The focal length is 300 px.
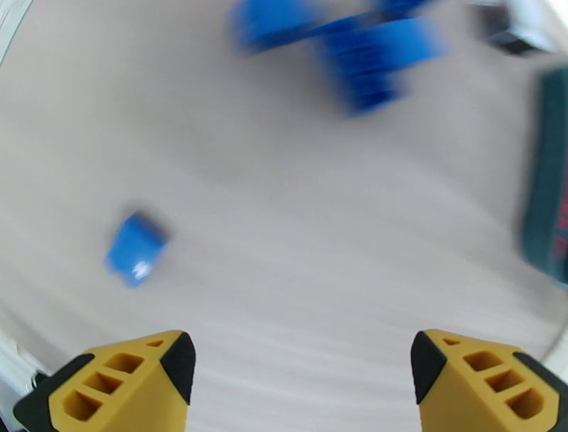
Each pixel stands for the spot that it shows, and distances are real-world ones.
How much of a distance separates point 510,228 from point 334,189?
19.4cm

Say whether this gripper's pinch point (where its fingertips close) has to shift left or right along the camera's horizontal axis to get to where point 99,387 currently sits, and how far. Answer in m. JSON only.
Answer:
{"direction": "left", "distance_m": 0.048}

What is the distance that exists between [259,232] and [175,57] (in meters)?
0.135

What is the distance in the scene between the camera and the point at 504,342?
0.266 meters

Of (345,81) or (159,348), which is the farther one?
(345,81)

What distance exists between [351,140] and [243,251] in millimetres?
105

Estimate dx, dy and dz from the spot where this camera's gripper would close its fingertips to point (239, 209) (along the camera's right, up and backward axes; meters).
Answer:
(-0.037, 0.049, -0.104)

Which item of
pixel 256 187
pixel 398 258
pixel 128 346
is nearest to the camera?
pixel 128 346

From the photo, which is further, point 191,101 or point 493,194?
point 493,194

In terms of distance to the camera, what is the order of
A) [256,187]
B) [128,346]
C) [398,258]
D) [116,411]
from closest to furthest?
[116,411] → [128,346] → [256,187] → [398,258]

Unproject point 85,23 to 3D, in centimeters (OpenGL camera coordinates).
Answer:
(-16.6, 15.0, -15.1)

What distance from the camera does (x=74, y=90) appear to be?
0.527 feet

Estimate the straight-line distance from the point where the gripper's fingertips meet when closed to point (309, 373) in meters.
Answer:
0.160

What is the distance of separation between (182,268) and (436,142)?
0.210 metres

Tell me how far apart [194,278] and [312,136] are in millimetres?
126

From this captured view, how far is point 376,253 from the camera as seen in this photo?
0.703 ft

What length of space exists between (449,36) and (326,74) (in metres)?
0.127

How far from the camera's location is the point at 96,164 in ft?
0.569

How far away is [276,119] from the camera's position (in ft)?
0.619

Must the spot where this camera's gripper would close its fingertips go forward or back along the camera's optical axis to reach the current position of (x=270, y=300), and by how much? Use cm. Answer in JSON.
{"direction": "forward", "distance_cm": 11.7}

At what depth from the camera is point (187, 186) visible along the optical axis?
0.613 feet

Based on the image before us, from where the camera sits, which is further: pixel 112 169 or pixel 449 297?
pixel 449 297

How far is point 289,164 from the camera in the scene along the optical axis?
195 millimetres

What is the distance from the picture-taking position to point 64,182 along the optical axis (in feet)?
0.559

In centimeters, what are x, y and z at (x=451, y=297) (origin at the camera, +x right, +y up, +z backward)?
(14.4, -7.9, -23.4)

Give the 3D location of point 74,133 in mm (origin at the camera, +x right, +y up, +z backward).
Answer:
(-161, 56, -166)

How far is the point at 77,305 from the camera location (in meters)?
0.185
